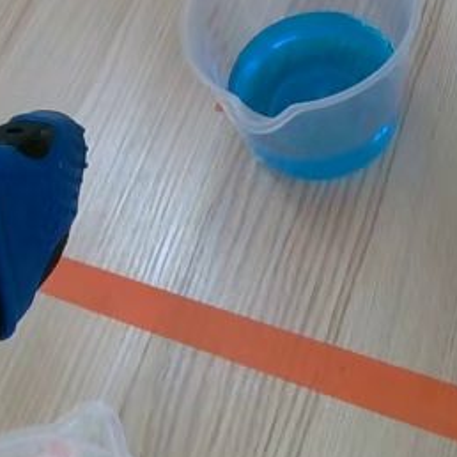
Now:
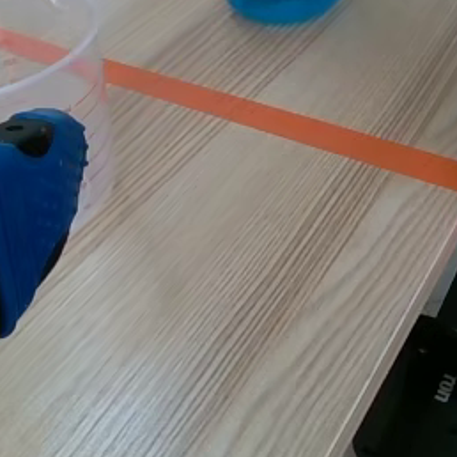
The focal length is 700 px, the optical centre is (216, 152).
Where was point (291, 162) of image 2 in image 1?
out of view
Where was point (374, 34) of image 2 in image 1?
[456, 174]
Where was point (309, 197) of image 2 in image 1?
out of view
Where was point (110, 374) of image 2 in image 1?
out of view
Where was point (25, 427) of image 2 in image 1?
out of view
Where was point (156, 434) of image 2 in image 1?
out of view
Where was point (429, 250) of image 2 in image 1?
out of view
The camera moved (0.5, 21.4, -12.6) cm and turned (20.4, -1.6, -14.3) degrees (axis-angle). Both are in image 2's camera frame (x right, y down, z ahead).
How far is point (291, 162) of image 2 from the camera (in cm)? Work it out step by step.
Same point in image 1: out of view, so can't triangulate
Depth ≈ 32.5 cm
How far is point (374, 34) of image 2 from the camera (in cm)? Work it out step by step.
Same point in image 1: (456, 174)
Lens distortion: small
Without the rotation = (456, 174) rotated by (-20.4, 1.6, 14.3) degrees = (455, 507)
Parallax in y = 507 − 34 = 473 px
Pixels from centre = 507 − 152 = 355 px
Depth = (focal length × move down − pixels from centre × move ahead) / parallax = (700 × 21.4 − 355 × (-12.6)) / 473 = (14980 − (-4473)) / 473 = 19453 / 473 = 41.1 cm
